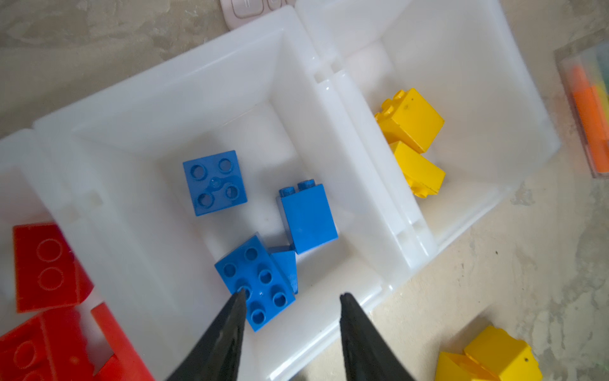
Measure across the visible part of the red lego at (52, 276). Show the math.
True size ≈ 4.7 cm
Edges: (48, 223), (55, 307)
Size in the image = sqrt((55 - 48)^2 + (307 - 223)^2) = 84 px
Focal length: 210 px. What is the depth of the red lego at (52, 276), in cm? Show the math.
Distance = focal length * true size / size in the image = 210 * 4.7 / 84 = 11.8 cm
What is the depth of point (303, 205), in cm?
14.7
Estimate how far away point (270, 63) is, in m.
0.121
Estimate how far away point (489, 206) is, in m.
0.172
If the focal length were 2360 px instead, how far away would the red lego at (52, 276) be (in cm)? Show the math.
Distance = focal length * true size / size in the image = 2360 * 4.7 / 84 = 132.0 cm
